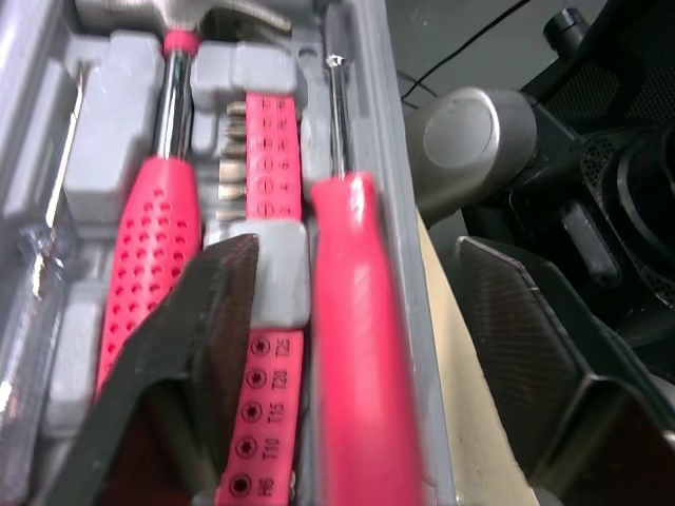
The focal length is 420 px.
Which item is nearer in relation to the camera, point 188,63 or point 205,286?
point 205,286

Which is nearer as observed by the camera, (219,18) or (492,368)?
(492,368)

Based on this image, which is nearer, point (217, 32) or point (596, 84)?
point (217, 32)

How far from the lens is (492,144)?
1.037ft

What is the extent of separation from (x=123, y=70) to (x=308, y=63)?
0.061m

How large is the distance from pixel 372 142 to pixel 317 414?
79 mm

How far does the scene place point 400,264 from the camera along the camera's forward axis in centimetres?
11.0

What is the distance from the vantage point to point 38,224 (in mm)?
107

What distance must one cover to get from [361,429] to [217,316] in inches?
1.69

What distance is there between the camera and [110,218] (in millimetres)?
114

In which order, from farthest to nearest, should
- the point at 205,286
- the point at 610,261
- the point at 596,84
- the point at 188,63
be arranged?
the point at 596,84
the point at 610,261
the point at 188,63
the point at 205,286

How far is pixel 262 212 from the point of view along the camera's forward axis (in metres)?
0.117

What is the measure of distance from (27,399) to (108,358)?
0.019m

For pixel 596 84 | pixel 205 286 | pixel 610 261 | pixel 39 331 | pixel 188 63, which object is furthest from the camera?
pixel 596 84

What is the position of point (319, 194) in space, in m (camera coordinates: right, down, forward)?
(-0.006, -0.017, 0.120)

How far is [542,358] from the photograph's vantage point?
65 millimetres

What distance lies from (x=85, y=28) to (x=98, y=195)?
0.233 feet

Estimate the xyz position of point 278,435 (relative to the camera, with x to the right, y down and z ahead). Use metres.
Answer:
(-0.014, 0.041, 0.093)

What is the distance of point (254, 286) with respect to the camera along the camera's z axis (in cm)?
10.5

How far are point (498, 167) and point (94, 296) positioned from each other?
0.975ft

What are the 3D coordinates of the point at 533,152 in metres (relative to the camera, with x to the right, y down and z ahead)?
(0.157, -0.082, 0.335)

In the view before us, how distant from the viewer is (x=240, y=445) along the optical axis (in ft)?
0.299

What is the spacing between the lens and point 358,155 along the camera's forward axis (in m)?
0.129
